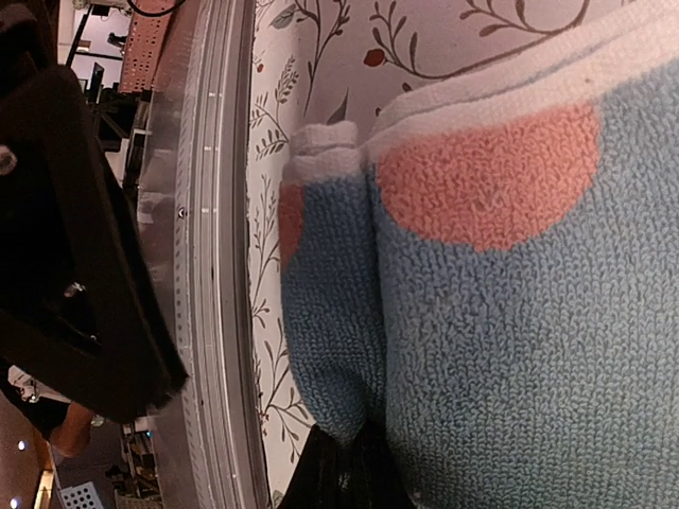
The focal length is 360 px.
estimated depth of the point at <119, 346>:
61 mm
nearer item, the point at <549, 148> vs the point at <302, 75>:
the point at <549, 148>
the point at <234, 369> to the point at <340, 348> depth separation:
130 mm
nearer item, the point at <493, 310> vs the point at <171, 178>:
the point at <493, 310>
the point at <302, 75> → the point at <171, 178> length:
270 mm
